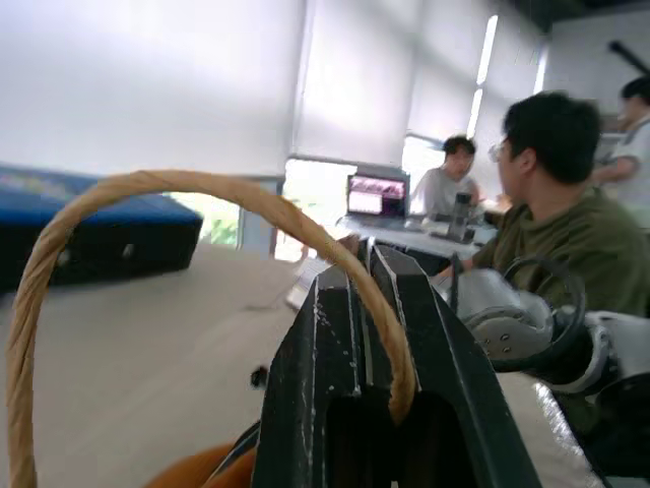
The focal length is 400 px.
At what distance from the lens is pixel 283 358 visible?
2.51 inches

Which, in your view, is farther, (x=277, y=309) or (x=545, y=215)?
(x=545, y=215)

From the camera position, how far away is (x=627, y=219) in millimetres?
804

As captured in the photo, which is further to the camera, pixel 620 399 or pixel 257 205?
pixel 620 399

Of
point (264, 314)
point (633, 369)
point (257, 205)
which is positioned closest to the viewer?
point (257, 205)

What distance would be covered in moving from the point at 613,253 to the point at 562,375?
650 mm

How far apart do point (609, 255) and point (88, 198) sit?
94.2 cm

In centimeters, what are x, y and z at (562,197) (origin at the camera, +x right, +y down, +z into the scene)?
(50.8, -10.4, 85.0)

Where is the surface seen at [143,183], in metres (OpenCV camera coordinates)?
(-0.029, -0.010, 0.065)

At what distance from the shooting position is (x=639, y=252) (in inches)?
31.19

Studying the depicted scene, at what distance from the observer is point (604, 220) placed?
0.80 meters

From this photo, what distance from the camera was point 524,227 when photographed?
0.88 meters

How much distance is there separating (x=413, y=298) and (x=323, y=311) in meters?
0.02

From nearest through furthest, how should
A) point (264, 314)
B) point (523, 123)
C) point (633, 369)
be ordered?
point (633, 369), point (264, 314), point (523, 123)

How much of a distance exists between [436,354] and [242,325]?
485mm

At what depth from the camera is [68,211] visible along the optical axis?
71mm

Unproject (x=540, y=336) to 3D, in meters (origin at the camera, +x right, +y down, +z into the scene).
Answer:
(0.145, 0.060, 0.266)

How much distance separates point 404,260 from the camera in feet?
0.28

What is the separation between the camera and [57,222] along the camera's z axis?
71 millimetres

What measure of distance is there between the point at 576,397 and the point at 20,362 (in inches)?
13.79

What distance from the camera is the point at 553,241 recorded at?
828 mm

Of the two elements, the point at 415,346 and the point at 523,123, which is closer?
the point at 415,346

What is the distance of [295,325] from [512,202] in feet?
3.12
